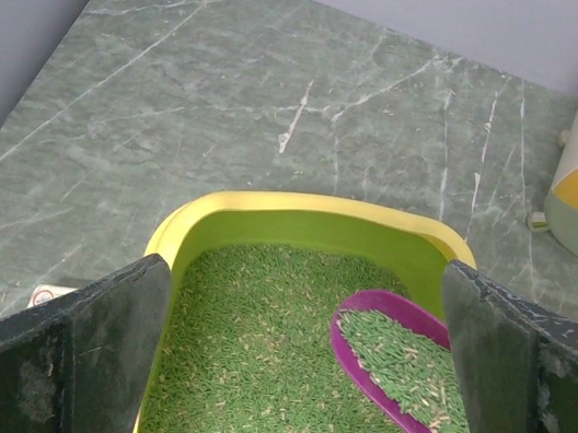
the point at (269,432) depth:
41 centimetres.
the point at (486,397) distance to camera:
11 centimetres.
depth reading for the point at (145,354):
13 centimetres.
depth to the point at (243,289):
45 centimetres.
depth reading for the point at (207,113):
54 centimetres.
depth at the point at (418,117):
56 centimetres.
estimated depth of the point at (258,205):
35 centimetres.
